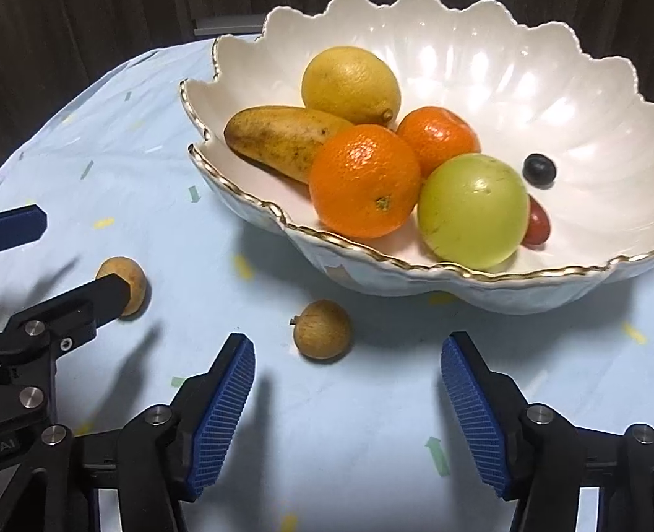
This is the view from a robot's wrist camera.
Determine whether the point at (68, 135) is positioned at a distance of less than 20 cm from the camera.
nope

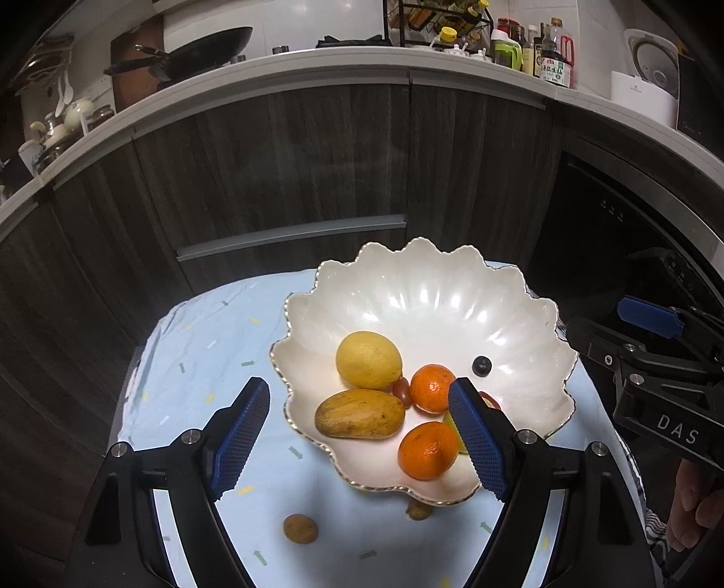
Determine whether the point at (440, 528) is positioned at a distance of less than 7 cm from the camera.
nope

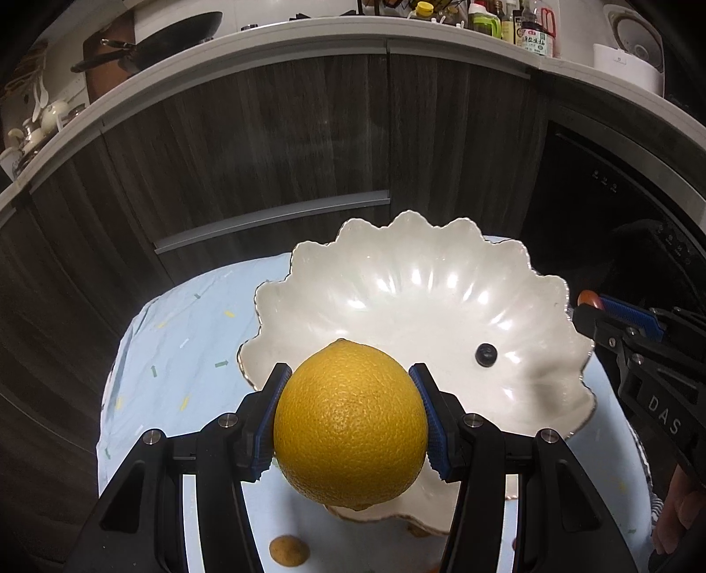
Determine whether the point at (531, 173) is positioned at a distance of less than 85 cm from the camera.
yep

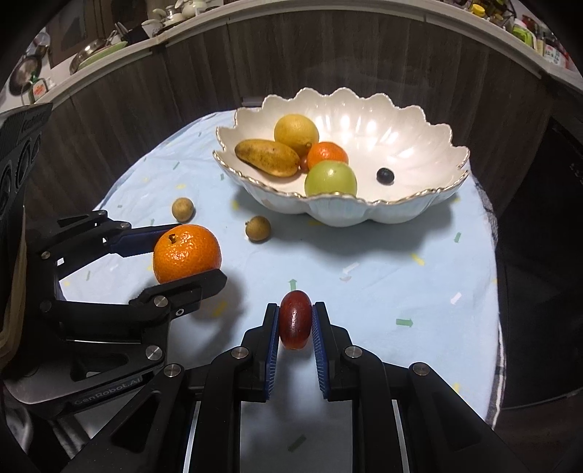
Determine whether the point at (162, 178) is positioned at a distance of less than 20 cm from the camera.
nope

